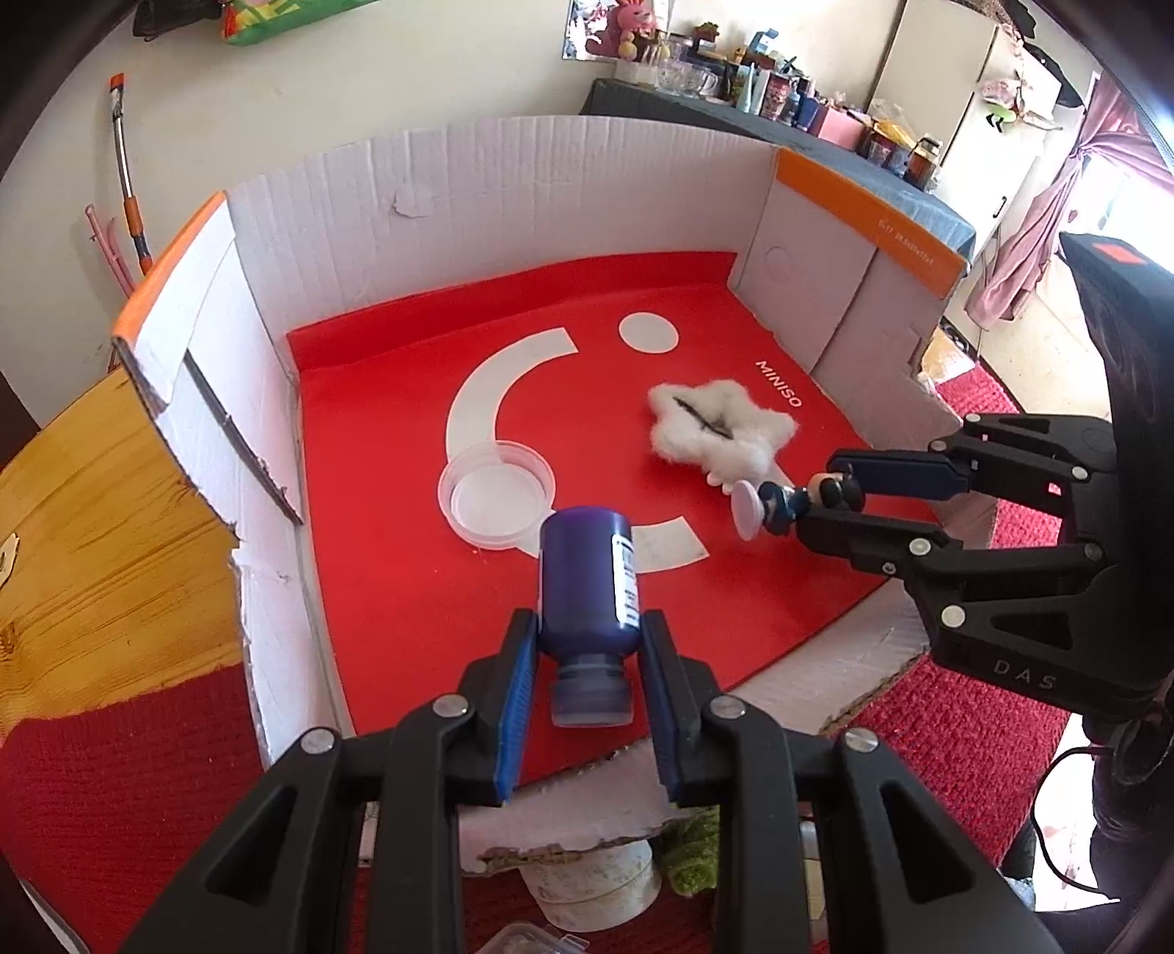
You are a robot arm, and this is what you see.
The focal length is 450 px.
If the frame were rotated by two half-turns, where would the dark blue bottle at pixel (588, 580) sit relative to the figurine, right or left? Answer: left
Viewing this image upside down (turned, not mirrored), which side of the dark blue bottle at pixel (588, 580) is the figurine on, right or left? Answer: left
